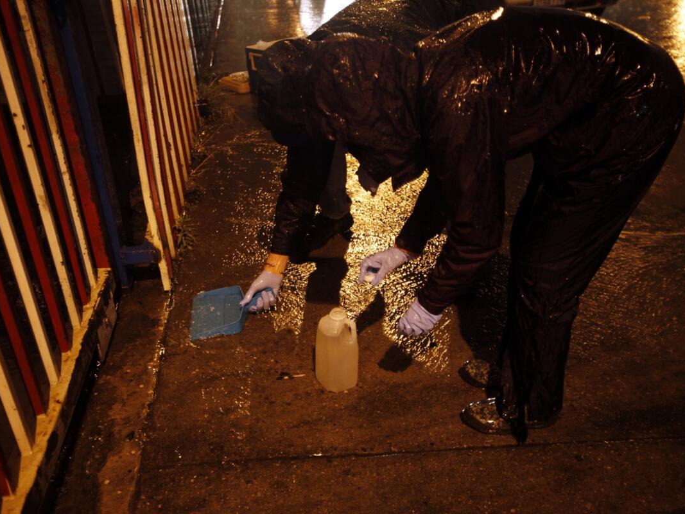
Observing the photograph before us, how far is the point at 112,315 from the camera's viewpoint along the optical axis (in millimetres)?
3169

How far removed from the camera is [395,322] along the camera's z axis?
332 centimetres

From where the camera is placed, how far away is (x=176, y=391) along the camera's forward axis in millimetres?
2852

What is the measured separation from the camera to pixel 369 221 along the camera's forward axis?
4.17 metres

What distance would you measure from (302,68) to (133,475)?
1.79m

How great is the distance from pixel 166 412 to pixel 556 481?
1.74 m

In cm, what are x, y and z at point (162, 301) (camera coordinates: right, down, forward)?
(-106, 26, 345)

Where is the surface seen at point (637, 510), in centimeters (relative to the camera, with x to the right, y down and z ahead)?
(117, 100, 237)

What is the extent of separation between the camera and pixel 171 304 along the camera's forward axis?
3.41 metres

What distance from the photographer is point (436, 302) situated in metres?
2.40

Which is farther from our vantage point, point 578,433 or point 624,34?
point 578,433

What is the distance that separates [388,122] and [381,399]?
4.52 ft

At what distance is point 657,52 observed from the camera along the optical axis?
2.11 metres

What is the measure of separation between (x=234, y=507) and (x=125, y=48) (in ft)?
7.13

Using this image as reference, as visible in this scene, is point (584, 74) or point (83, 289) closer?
point (584, 74)

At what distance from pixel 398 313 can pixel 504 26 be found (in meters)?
1.73

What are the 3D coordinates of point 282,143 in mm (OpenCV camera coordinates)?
(-259, -492, 2564)

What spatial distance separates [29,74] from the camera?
2.43 m

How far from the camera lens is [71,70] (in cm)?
275

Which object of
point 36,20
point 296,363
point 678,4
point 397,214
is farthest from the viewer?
point 678,4

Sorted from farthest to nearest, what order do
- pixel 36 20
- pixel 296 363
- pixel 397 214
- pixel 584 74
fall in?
1. pixel 397 214
2. pixel 296 363
3. pixel 36 20
4. pixel 584 74

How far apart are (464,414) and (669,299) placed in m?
1.57
